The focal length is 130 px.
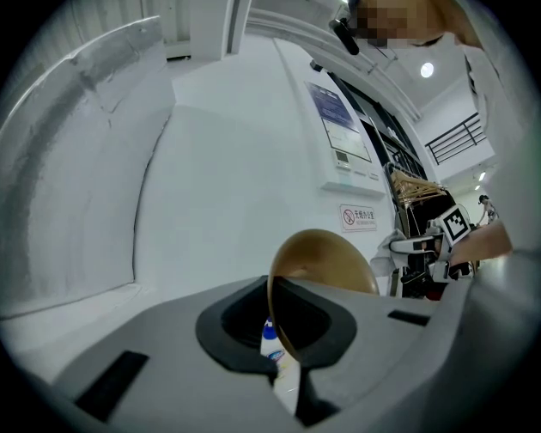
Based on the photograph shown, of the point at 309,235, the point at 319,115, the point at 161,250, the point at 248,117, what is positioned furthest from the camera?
the point at 319,115

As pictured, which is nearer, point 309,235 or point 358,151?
point 309,235

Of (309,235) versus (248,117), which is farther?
(248,117)

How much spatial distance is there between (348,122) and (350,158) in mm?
348

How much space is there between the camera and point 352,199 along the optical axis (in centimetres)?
52.2

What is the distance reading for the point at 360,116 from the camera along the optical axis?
52.70 inches

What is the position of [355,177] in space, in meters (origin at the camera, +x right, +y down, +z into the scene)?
(0.369, -0.170, 0.493)

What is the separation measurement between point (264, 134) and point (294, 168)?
0.624 ft

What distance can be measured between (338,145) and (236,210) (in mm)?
542

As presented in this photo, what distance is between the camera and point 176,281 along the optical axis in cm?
27.1

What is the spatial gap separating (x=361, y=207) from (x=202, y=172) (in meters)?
0.664

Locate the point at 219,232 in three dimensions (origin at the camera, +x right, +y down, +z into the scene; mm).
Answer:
(-138, 43, 335)

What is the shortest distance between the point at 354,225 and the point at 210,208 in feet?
1.771

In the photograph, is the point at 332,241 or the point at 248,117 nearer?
the point at 332,241

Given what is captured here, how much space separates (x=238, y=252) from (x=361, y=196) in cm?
59.7

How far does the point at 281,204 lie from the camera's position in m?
0.411

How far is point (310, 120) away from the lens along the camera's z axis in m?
0.524

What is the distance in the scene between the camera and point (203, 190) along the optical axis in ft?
1.141

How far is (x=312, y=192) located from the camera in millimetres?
462

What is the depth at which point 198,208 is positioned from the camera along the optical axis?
33.3 centimetres

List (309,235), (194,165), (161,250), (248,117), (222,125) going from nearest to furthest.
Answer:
(309,235), (161,250), (194,165), (222,125), (248,117)

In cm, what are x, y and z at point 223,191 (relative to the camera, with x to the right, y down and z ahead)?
(-13.8, -7.5, 36.6)

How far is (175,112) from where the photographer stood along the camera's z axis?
1.232ft
